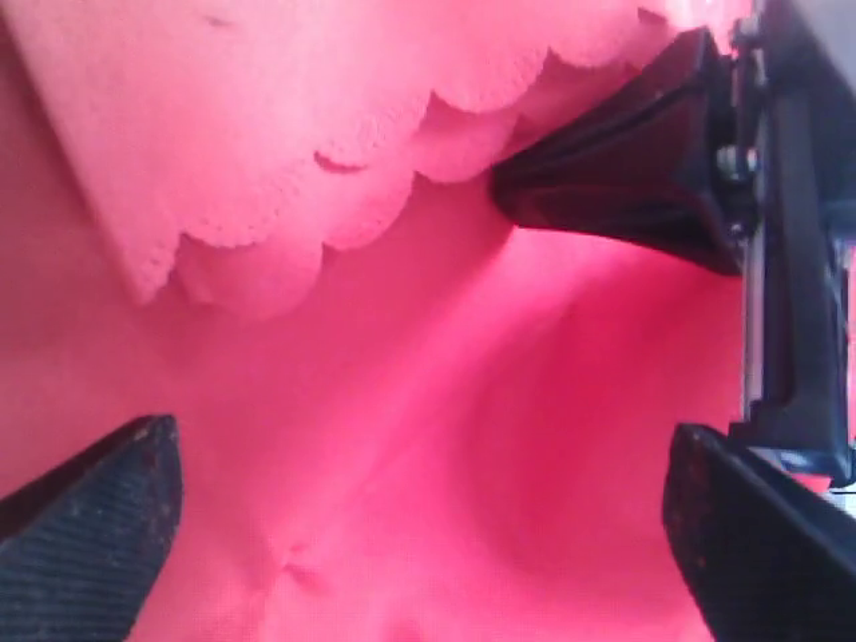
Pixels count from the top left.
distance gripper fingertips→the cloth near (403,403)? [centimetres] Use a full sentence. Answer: The cloth near (403,403) is located 9.2 cm from the end effector's fingertips.
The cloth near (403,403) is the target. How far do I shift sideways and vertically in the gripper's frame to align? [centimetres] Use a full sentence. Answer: Aligning the claw with the cloth near (403,403) in the gripper's own frame takes 0.9 cm to the left and 3.6 cm down.
